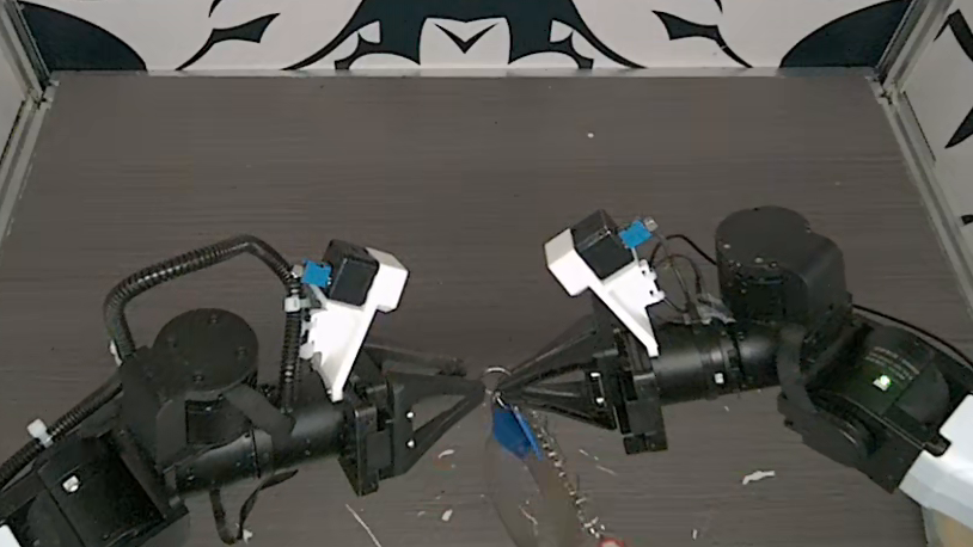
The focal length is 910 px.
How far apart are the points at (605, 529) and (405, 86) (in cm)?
69.7
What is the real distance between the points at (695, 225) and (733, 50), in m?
0.765
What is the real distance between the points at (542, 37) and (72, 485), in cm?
88.6
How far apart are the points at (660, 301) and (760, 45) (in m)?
0.778
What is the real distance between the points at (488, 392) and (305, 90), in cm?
71.3
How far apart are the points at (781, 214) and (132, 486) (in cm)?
41.8
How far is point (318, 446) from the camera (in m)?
0.557
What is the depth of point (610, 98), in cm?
126.0
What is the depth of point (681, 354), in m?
0.575
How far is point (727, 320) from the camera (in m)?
0.574
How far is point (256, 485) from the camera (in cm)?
59.7
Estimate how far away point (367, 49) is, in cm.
124.5
